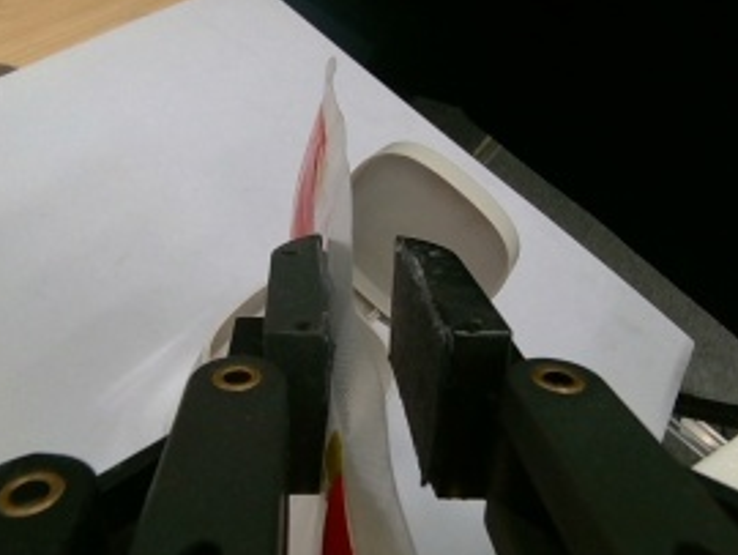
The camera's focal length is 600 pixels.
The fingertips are 227 millimeters off the table.
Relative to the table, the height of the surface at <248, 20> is 0 millimeters.
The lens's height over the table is 316 millimeters.
